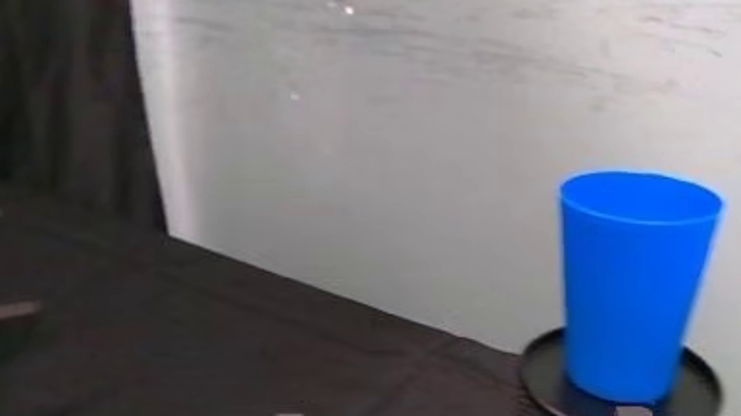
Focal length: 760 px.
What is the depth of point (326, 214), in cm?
98.3
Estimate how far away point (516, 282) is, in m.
0.85
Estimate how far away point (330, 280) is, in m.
1.02
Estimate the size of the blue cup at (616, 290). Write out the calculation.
Physical size ≈ 9.5 cm
Opposite edges: (589, 391), (648, 173)
Apparent size = √((648 − 589)² + (391 − 173)²) = 226 px
